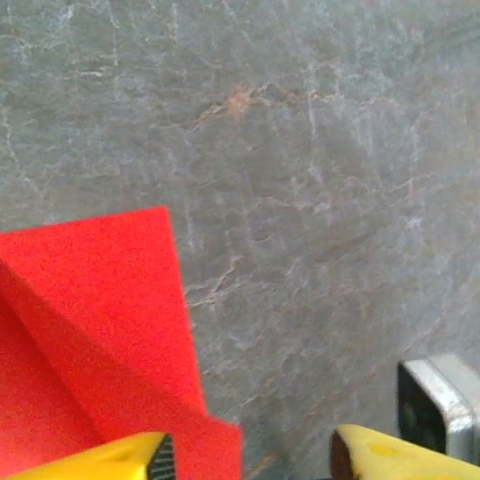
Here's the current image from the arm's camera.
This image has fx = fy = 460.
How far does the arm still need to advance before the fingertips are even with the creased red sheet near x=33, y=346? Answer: About 4.5 cm
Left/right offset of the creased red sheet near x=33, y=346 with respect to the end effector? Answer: Left 6.5 cm
